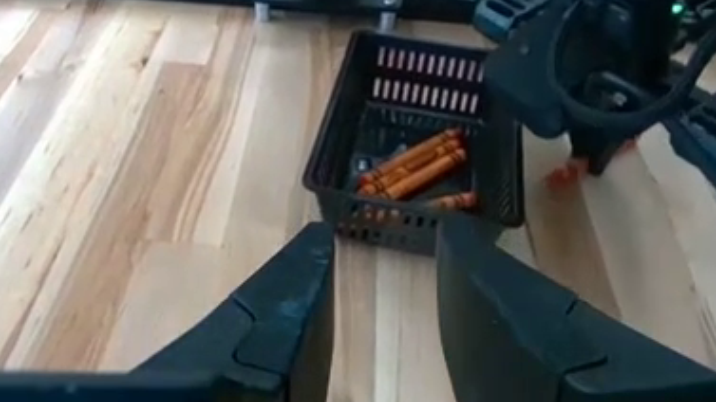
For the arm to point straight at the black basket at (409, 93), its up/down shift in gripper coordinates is 58 mm down.
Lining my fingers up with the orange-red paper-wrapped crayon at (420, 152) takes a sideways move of 44 mm to the right.
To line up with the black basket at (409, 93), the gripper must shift right.
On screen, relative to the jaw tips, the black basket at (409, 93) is higher.
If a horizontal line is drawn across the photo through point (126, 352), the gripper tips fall above it.
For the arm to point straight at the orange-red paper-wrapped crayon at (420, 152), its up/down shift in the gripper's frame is 83 mm down.
